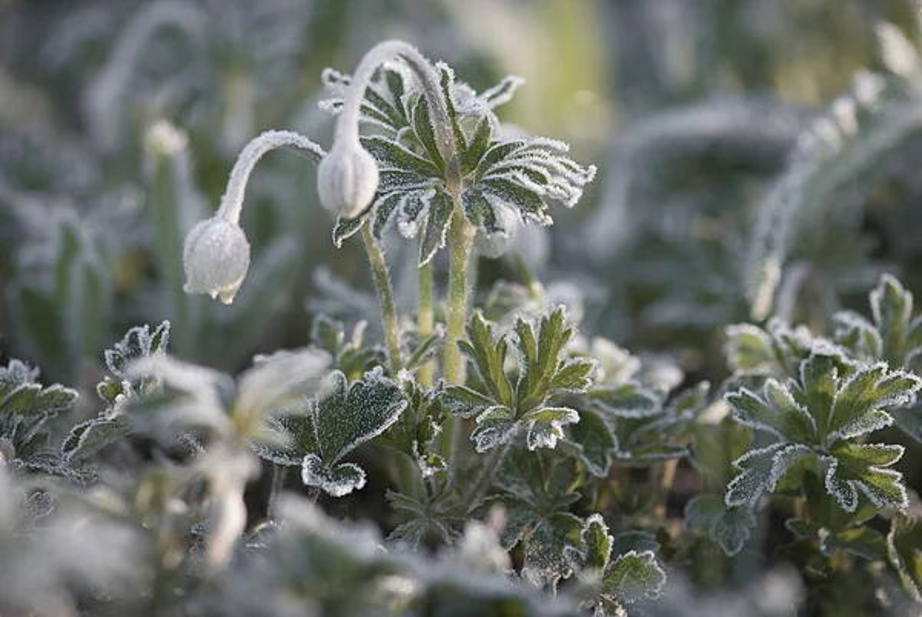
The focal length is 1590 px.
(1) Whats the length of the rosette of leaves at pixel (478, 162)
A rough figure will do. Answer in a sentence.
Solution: From one end to the other, the rosette of leaves at pixel (478, 162) is roughly 7 centimetres.
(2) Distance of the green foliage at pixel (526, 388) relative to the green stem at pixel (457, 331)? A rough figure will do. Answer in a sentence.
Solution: The straight-line distance between the green stem at pixel (457, 331) and the green foliage at pixel (526, 388) is 3 centimetres.
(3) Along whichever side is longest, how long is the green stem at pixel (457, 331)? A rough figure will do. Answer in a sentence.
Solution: The longest visible dimension of the green stem at pixel (457, 331) is 7 centimetres.
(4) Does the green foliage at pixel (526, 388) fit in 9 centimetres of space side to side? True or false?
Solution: true
